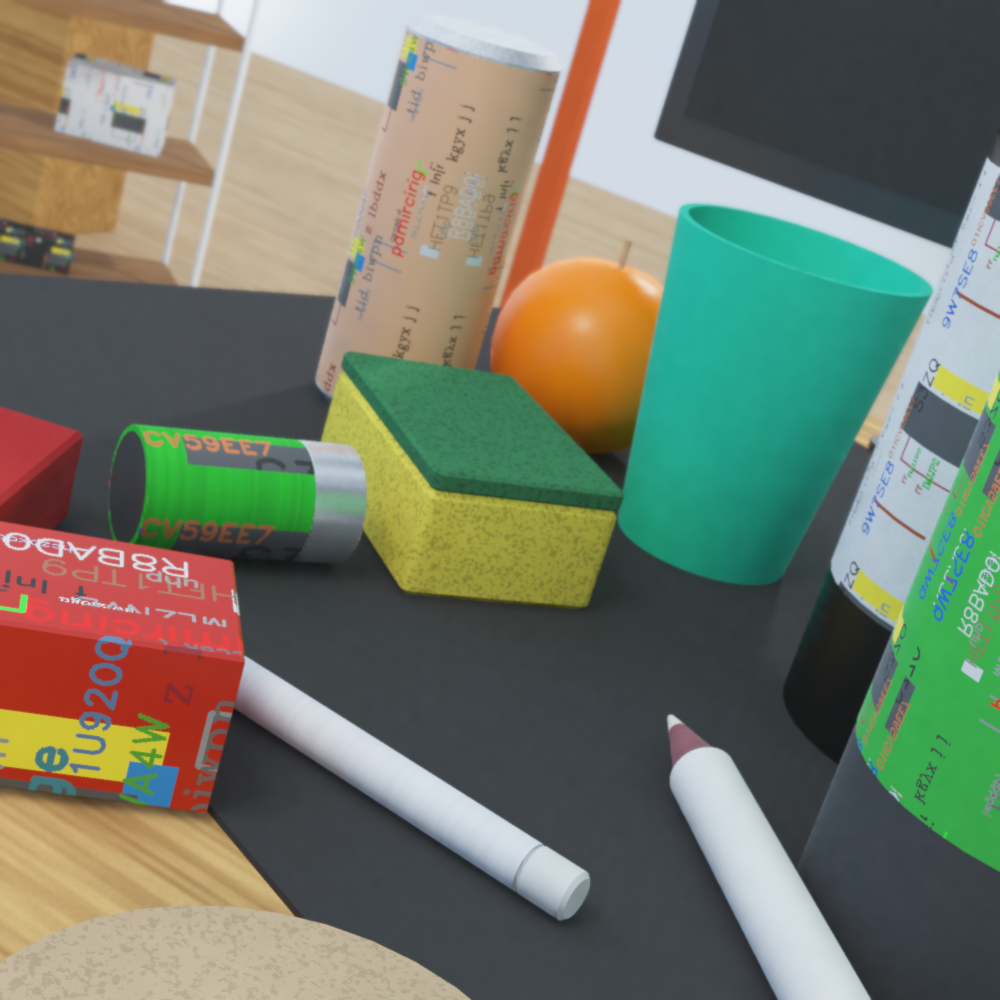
### The cup at (757, 387) is how far from the camera? Use meters.
0.517 m.

### distance from the battery at (236, 495) to the marker at (413, 793)? Use meters.
0.113 m.

### What's the range from the camera to the battery at (236, 495)? Use meters.
0.442 m.

### Can you tell me whether the marker at (413, 793) or the can at (441, 195) is closer to the camera?
The marker.

### Who's closer to the camera, pixel (460, 254) or pixel (382, 804)?
Pixel (382, 804).

### Is it more than 1 m from the camera to pixel (434, 373)? Reply YES or NO.
NO.

